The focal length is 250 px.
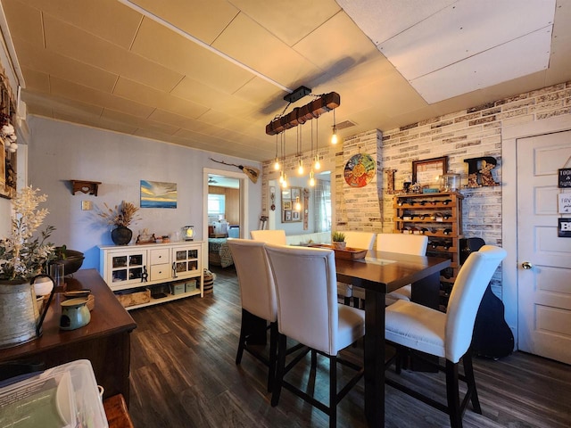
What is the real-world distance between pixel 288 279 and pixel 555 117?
2.83 metres

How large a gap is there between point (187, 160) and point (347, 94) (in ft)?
9.65

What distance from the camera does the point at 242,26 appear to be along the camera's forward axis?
162 cm

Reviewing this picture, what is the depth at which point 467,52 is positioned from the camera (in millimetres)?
1850

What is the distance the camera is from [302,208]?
7.30 metres

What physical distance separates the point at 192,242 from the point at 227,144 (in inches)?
66.5

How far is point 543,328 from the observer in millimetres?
2346

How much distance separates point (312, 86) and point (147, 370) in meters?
2.83

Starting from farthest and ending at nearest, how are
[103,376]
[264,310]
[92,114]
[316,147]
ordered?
[316,147] > [92,114] > [264,310] > [103,376]

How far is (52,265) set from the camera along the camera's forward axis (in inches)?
62.5

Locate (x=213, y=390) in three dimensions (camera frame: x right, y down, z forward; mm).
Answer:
(-524, 1293, 1845)

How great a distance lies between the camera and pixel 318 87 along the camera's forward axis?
233 centimetres

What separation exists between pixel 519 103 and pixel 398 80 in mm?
1314

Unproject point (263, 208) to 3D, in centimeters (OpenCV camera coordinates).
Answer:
(-47, -12, 542)

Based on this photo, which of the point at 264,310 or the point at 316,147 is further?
the point at 316,147

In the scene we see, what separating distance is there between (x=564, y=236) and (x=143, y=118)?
14.9 feet

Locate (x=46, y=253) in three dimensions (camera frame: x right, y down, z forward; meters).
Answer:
(-0.99, 0.17, 1.05)

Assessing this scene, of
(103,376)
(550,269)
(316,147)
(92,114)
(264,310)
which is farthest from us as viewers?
(316,147)

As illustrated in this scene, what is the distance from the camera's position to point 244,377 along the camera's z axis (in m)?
2.00

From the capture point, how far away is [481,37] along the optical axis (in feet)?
5.60

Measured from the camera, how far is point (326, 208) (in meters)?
8.11

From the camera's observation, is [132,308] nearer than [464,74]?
No

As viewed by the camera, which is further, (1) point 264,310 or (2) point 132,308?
(2) point 132,308
